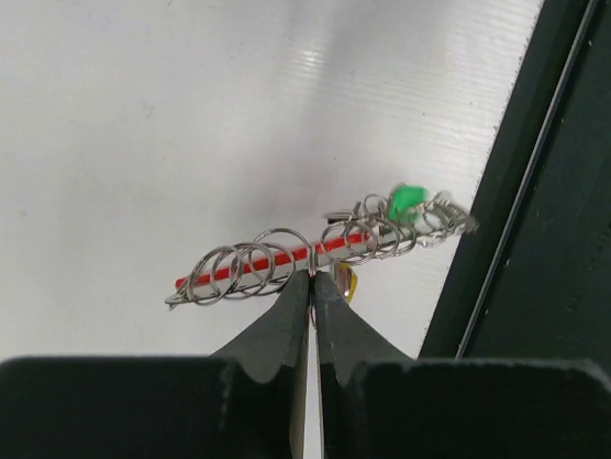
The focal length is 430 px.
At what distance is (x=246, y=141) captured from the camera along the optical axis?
0.286m

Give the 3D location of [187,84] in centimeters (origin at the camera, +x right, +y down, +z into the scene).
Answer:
(-7.6, -9.3, 27.7)

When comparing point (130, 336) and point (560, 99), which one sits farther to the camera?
point (130, 336)

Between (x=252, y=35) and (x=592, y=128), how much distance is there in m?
0.228

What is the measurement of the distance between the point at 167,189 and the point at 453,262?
0.677ft

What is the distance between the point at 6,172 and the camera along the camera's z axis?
297 millimetres

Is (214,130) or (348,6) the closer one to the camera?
(348,6)

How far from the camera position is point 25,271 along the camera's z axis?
31.6cm

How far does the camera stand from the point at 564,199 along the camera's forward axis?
0.941 ft

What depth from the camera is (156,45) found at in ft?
0.890

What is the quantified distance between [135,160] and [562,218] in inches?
11.55

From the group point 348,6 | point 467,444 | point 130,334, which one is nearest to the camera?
point 467,444

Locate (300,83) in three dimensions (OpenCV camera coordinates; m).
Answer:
(-0.003, -0.093, 0.275)

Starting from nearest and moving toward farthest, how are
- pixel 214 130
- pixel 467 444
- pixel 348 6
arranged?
pixel 467 444, pixel 348 6, pixel 214 130

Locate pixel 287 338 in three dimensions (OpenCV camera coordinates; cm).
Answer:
(-0.4, 2.2, 8.6)

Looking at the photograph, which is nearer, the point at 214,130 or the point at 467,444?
the point at 467,444

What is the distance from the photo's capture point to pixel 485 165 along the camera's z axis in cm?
28.6

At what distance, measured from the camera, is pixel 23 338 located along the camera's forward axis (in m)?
0.331

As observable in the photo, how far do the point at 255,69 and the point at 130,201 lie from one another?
0.124 metres

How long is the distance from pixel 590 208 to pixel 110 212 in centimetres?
33.1

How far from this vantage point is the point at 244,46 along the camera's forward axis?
27.0 cm

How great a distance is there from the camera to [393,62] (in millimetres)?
270

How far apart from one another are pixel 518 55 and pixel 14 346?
0.415 m
